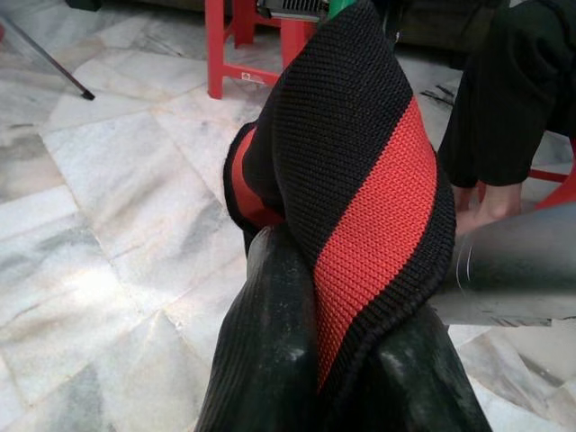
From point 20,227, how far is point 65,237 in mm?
128

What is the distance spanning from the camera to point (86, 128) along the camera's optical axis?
3.728ft

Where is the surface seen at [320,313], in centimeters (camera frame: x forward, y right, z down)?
(6.2, 0.5, 1.7)

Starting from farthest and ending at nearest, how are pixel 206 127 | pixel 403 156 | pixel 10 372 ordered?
pixel 206 127 → pixel 10 372 → pixel 403 156

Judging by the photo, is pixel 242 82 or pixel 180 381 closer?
pixel 180 381

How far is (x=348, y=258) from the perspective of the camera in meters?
0.060

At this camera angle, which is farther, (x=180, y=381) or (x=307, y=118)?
(x=180, y=381)

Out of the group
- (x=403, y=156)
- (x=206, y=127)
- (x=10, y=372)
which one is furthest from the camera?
(x=206, y=127)

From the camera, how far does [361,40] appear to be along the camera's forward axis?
6.4 cm

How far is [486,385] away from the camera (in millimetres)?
812

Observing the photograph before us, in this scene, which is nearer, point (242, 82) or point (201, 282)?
point (201, 282)

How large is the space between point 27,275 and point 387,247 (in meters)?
1.052

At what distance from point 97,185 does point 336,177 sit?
1.109 metres

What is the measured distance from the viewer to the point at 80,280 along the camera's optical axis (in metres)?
0.871

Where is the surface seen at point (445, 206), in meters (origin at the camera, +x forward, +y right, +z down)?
(0.063, 0.027, -0.001)

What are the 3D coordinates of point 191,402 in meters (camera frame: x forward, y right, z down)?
(0.744, -0.207, 0.391)

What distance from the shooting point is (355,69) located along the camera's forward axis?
0.208 ft

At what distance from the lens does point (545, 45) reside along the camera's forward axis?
58.5 cm

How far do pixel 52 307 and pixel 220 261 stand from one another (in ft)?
1.303

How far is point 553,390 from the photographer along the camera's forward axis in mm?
797

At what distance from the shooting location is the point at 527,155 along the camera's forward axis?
0.736 meters

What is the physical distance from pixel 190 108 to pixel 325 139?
1242 millimetres

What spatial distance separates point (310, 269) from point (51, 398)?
91.0 centimetres
